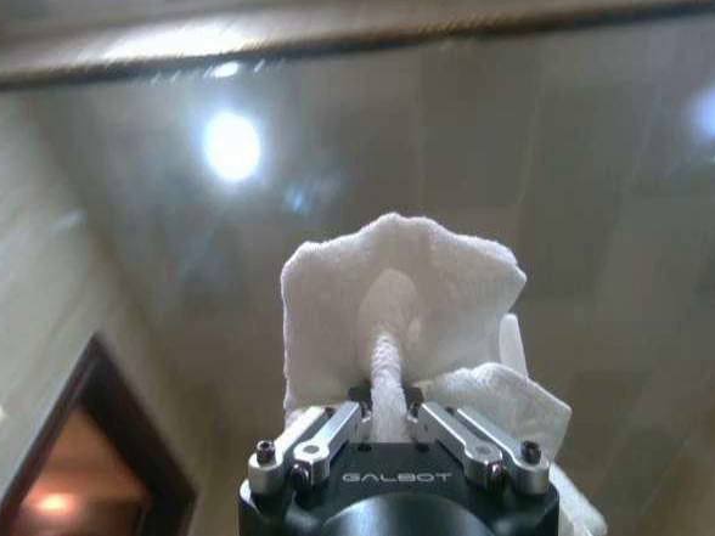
(1) Need the farther of pixel (136, 203) and pixel (433, 462) from the camera.
Solution: pixel (136, 203)
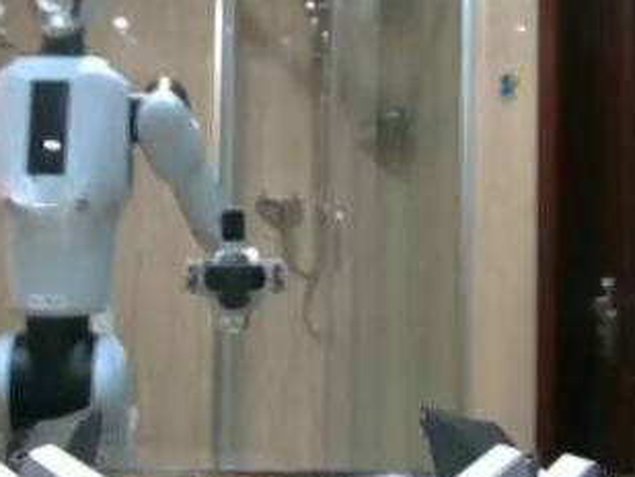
(2) Need the farther of pixel (321, 383) and pixel (91, 132) from the camera.
Solution: pixel (321, 383)
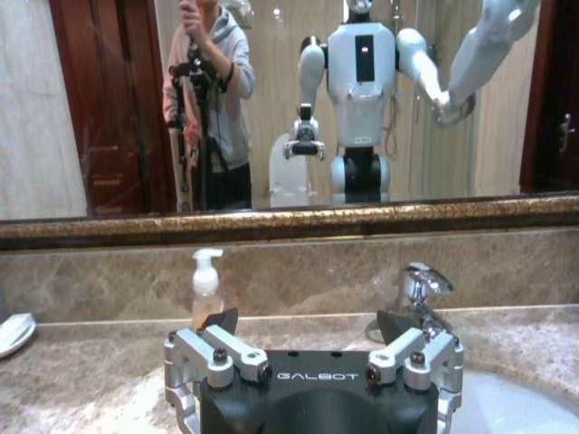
(3) Need the farther of the basin seen at (525, 408) and pixel (17, 166) from the camera.
Solution: pixel (17, 166)
